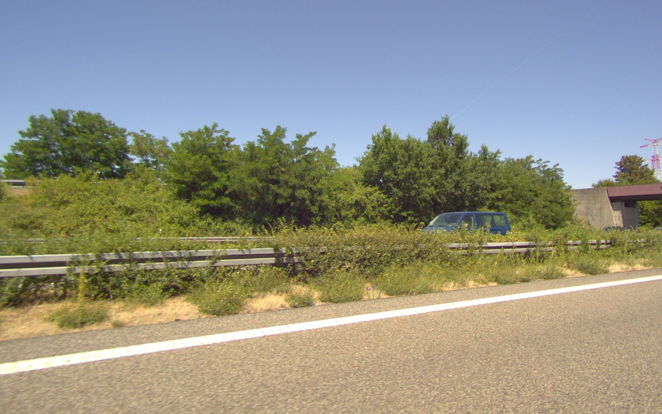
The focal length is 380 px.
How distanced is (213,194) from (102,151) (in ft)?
76.2

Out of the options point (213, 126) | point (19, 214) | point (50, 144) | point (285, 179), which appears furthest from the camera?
point (50, 144)

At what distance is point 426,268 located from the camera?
8300 mm

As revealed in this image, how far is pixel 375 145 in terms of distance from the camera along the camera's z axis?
136 ft

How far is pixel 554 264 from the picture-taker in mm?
10576

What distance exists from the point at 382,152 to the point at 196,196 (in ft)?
62.7

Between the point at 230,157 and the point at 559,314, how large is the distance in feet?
98.2

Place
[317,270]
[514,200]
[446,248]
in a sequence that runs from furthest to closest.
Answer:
[514,200] > [446,248] > [317,270]

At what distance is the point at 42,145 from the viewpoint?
38858 millimetres

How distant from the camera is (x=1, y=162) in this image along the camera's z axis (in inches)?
1535

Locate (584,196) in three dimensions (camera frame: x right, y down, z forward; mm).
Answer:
(41562, -1634, 63497)

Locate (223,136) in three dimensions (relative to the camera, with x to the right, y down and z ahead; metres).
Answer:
(-9.38, -5.90, 33.15)

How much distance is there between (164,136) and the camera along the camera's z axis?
1818 inches

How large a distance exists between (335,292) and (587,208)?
6839 centimetres

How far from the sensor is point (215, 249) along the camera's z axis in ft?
22.8

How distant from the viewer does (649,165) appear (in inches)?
3116

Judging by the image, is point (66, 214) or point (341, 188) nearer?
point (66, 214)

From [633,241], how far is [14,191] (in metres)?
39.8

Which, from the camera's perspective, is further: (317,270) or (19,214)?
(19,214)

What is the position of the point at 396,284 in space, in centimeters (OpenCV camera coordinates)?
(130, 148, 759)

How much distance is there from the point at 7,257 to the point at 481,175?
147 feet

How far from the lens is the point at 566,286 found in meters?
8.35

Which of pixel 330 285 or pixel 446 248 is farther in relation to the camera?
pixel 446 248
